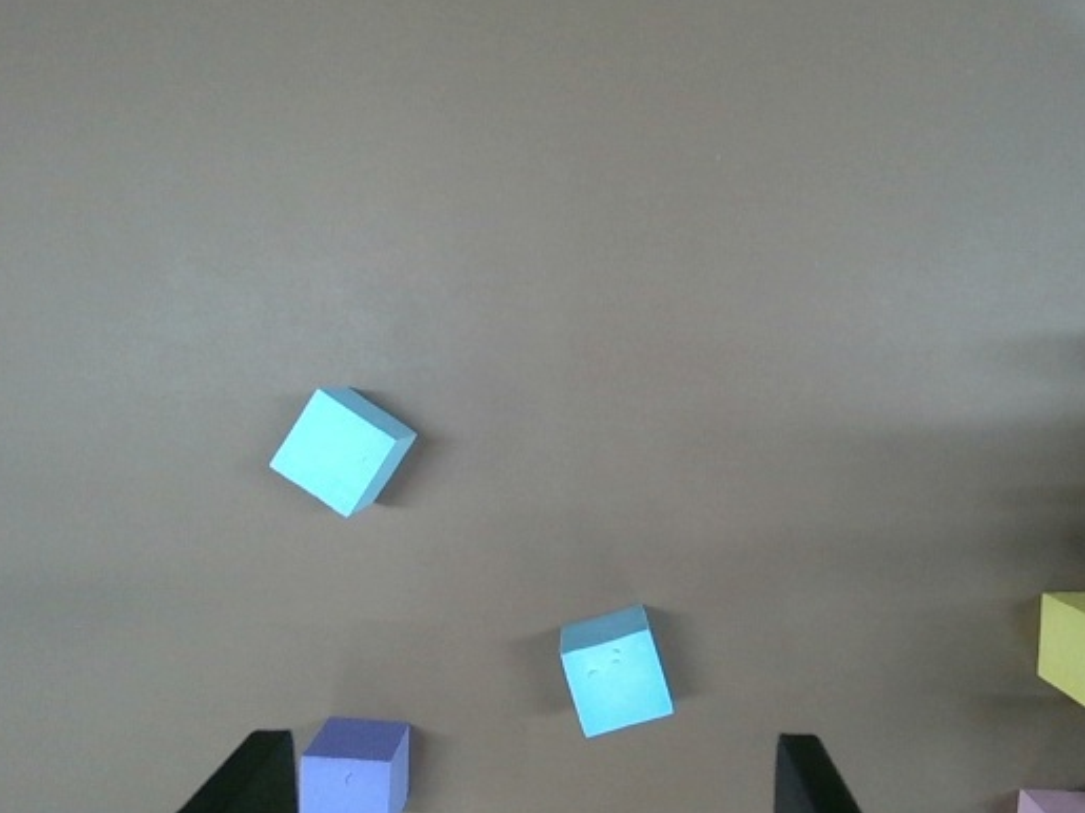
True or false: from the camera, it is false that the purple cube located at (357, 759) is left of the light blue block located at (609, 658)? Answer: false
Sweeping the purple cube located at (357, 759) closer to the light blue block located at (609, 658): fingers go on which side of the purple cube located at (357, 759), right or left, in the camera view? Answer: left
